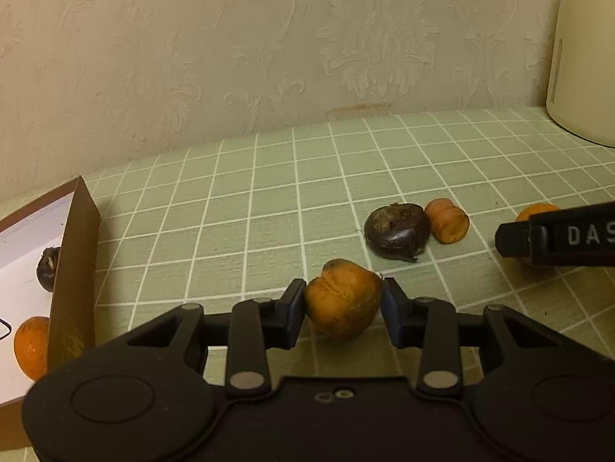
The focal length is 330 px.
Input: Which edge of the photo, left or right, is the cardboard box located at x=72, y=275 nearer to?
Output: left
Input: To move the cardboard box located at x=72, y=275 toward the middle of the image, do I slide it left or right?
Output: right
